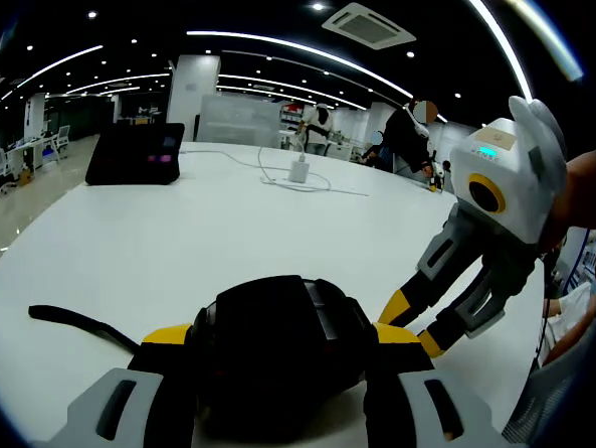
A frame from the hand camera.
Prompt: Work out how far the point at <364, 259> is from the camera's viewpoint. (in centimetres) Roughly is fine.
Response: ~28cm

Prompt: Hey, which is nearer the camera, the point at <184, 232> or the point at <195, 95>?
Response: The point at <184, 232>

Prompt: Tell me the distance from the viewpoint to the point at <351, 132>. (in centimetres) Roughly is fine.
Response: ~564cm

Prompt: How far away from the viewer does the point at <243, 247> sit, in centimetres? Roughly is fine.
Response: ~25cm

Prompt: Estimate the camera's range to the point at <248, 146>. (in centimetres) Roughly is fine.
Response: ~99cm

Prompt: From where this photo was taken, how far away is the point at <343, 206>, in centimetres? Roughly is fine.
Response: ~45cm

